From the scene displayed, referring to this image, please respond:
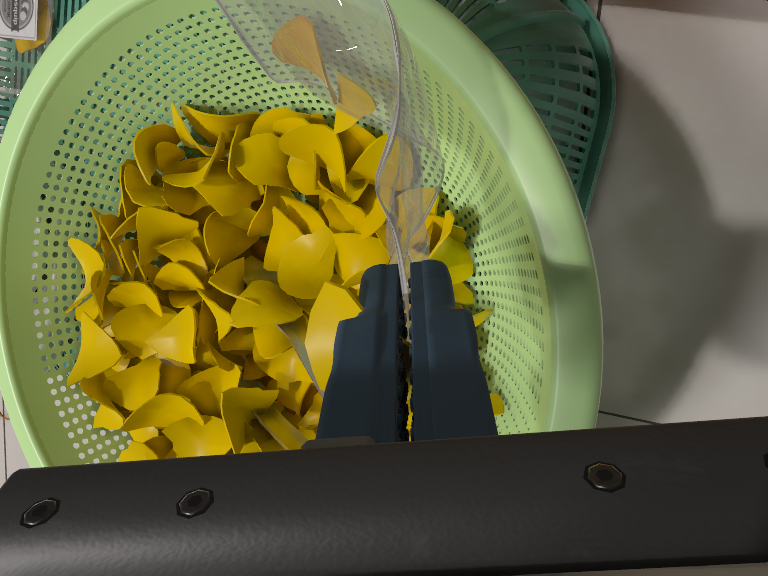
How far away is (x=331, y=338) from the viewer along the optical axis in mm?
144

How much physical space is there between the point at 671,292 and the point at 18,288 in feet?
1.28

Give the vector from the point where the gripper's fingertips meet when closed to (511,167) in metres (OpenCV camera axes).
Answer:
(0.036, -0.042, 0.027)

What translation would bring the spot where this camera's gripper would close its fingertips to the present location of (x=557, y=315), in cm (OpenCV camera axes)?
(5.1, 0.8, 2.6)

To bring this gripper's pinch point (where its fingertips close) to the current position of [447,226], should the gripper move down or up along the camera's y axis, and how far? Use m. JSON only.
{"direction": "up", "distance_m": 0.029}

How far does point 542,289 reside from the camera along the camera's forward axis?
0.663 feet

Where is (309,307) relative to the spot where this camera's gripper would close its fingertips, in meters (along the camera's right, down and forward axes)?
(-0.047, 0.009, 0.144)

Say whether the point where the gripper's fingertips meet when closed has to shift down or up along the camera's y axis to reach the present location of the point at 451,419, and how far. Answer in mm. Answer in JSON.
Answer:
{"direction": "down", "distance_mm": 21}

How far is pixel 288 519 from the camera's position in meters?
0.07

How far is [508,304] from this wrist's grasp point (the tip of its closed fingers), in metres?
0.11

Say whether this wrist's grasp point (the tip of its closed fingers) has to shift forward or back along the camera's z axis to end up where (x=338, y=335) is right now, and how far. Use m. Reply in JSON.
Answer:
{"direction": "back", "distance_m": 0.036}

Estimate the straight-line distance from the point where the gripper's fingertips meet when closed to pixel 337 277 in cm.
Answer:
16.5

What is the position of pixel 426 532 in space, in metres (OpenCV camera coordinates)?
(0.005, 0.027, 0.064)

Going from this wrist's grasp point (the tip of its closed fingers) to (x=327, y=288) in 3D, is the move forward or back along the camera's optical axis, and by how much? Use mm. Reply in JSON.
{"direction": "back", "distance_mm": 18}

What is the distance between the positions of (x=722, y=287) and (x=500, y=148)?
0.23 metres

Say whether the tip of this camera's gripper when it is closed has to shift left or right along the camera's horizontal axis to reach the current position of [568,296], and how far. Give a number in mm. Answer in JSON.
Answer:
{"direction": "right", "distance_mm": 54}

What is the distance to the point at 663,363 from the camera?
0.36 m

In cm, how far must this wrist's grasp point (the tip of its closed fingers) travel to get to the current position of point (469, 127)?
8.7

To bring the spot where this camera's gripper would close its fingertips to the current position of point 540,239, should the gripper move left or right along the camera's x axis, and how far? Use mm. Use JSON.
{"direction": "right", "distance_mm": 45}
